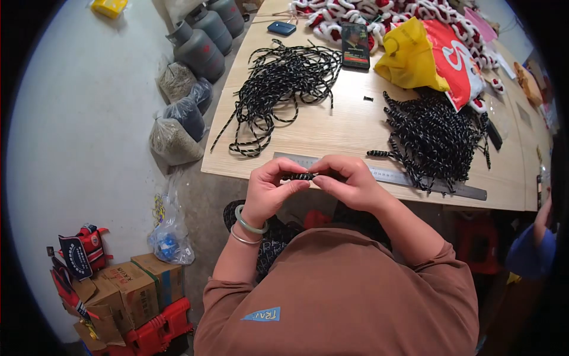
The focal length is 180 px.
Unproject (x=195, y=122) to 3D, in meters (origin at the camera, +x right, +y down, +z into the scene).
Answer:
(-0.651, -0.383, 1.163)

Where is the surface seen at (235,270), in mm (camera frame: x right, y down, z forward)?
(-100, 189, 319)

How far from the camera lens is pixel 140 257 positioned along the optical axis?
0.975 m

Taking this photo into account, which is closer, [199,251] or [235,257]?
[235,257]

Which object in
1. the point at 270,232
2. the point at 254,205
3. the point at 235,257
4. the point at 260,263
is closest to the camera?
the point at 254,205

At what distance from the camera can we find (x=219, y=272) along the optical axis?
333mm

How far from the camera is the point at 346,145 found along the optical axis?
38.6cm

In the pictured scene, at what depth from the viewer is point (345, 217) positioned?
1.805 feet

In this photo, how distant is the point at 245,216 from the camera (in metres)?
0.295

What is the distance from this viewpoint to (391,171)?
353 mm

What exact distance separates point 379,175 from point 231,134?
1.217ft

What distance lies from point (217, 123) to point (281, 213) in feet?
2.546

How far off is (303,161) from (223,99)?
29.8 cm

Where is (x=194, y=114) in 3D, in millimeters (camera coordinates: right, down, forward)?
(-663, -447, 1159)

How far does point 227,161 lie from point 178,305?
55.11 inches

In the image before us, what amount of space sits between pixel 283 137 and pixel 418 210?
3.479ft

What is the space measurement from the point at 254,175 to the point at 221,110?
286mm

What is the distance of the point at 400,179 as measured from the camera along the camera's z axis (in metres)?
0.345

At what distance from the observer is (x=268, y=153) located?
419 mm

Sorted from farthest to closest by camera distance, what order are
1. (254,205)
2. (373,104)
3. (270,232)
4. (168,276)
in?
(168,276) > (270,232) > (373,104) > (254,205)

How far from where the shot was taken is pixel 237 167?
0.430 m

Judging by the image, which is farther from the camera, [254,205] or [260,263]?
[260,263]

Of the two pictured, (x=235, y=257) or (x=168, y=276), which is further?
(x=168, y=276)
